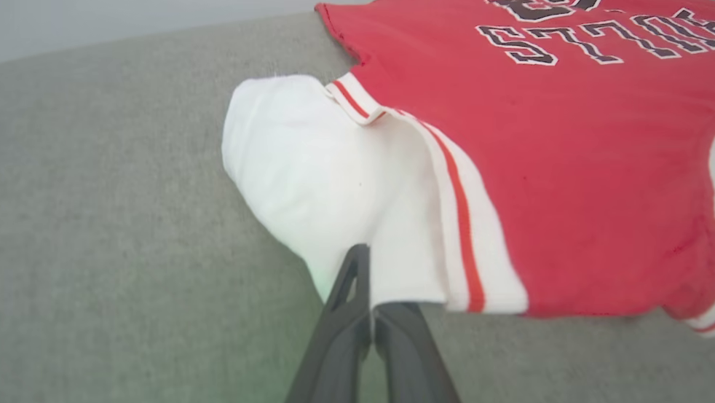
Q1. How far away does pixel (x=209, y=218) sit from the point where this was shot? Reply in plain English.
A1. The distance between the lens and pixel (x=209, y=218) is 6 inches.

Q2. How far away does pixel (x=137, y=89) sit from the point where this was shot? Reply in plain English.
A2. The distance between the lens and pixel (x=137, y=89) is 9 inches.

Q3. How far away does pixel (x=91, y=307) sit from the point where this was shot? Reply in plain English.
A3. The distance between the lens and pixel (x=91, y=307) is 6 inches.

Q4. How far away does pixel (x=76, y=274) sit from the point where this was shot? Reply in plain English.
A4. The distance between the lens and pixel (x=76, y=274) is 6 inches.

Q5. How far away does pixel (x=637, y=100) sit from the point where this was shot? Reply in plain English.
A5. The distance between the lens and pixel (x=637, y=100) is 7 inches.

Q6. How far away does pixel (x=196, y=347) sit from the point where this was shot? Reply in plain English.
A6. The distance between the lens and pixel (x=196, y=347) is 5 inches.

